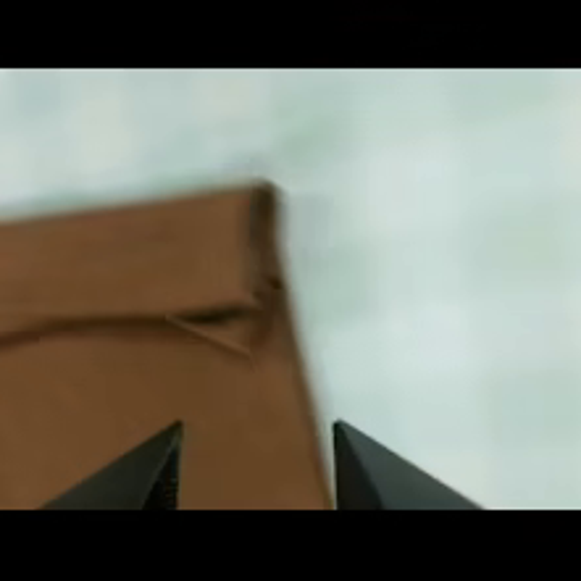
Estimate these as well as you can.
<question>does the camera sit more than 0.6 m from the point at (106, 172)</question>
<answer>no</answer>
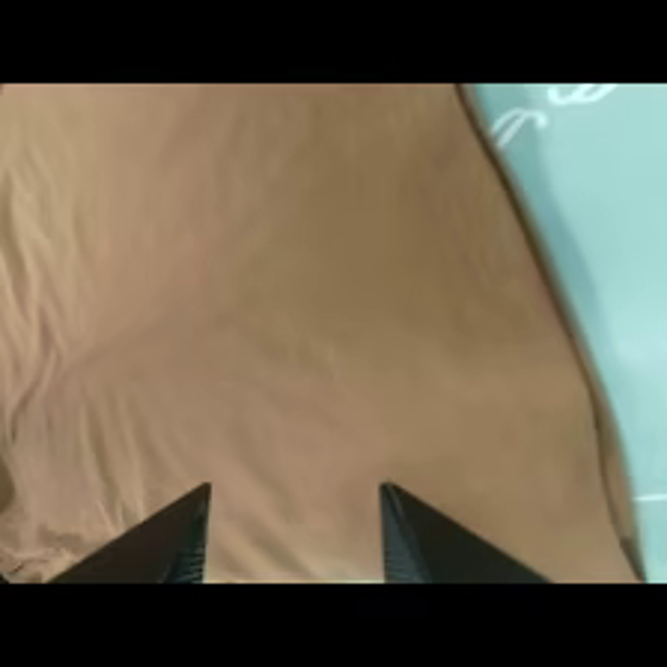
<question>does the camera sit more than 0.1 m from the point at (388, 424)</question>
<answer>yes</answer>
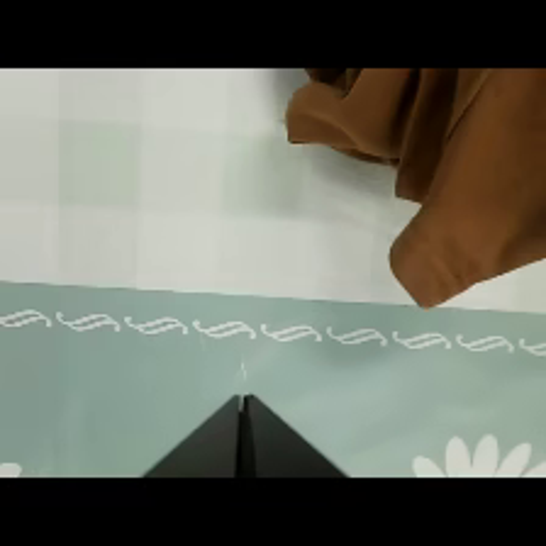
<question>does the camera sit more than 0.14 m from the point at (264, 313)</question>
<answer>yes</answer>
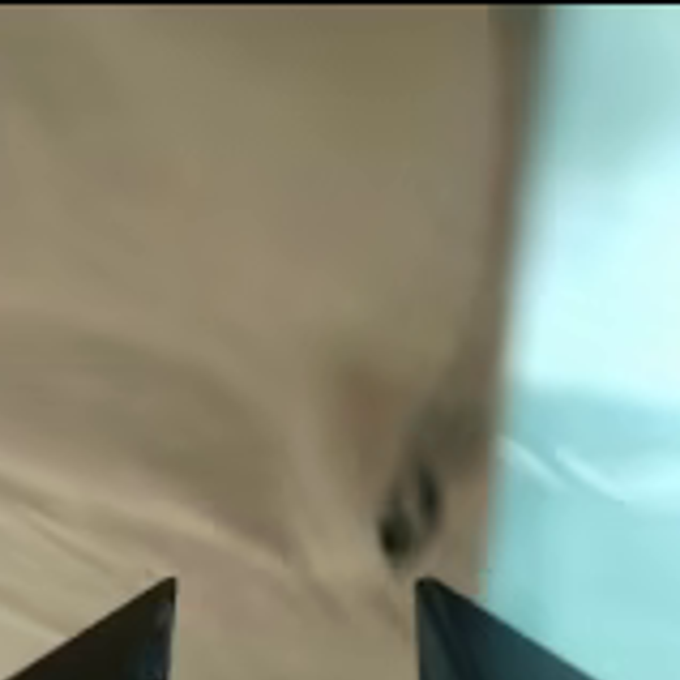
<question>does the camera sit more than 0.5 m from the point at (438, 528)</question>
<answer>no</answer>
